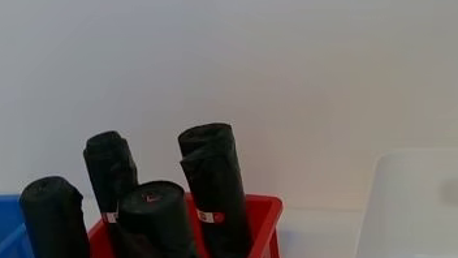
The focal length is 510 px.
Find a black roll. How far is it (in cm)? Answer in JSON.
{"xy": [207, 146], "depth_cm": 42.4}
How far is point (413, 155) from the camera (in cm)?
47.3
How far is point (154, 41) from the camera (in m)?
0.581
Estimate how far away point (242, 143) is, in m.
0.608
